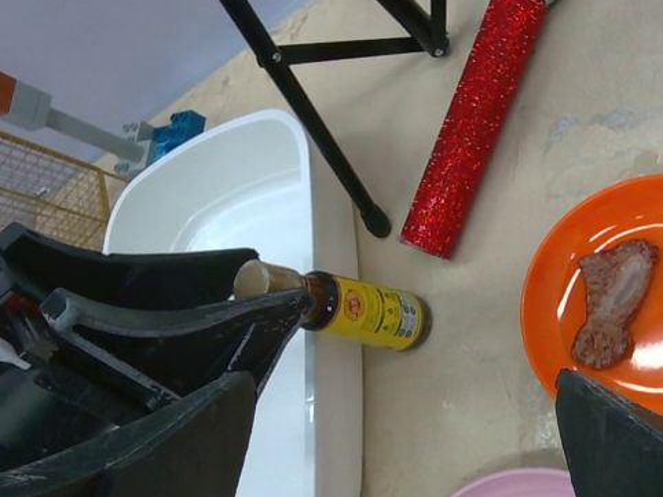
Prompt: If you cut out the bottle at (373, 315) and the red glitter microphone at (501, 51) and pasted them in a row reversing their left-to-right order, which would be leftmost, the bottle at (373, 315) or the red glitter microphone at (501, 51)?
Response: the red glitter microphone

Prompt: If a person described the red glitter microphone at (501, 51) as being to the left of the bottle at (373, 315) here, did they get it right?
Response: no

